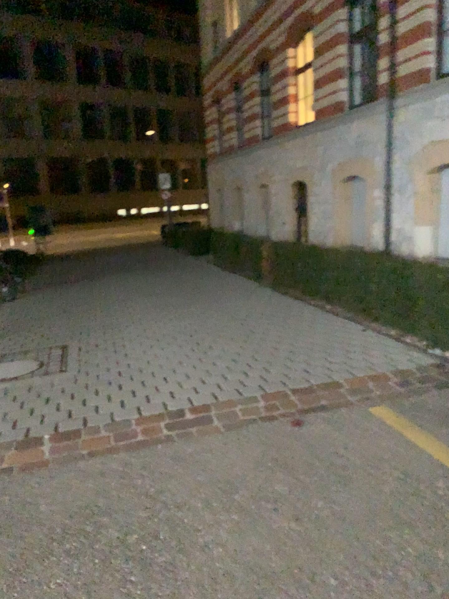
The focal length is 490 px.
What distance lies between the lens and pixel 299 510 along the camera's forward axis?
2.43 metres

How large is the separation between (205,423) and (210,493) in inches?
35.1

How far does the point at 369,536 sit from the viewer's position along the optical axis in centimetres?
221

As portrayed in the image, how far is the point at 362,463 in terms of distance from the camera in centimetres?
281

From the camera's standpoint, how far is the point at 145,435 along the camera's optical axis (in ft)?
11.1

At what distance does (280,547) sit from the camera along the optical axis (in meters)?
2.18

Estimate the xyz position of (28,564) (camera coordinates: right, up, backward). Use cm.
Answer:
(-88, -123, -221)

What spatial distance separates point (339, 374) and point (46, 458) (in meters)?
2.35

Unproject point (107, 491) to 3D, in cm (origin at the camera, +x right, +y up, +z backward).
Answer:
(-65, -111, -274)

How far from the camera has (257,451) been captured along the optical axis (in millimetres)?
3035

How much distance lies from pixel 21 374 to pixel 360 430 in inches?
127

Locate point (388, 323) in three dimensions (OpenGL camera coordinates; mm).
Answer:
(1680, -306, -4988)

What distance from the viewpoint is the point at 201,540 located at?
2.26 metres

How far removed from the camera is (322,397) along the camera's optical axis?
3725 millimetres

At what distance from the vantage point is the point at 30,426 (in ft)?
12.0

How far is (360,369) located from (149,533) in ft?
7.95

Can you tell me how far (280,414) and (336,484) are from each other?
3.12 ft
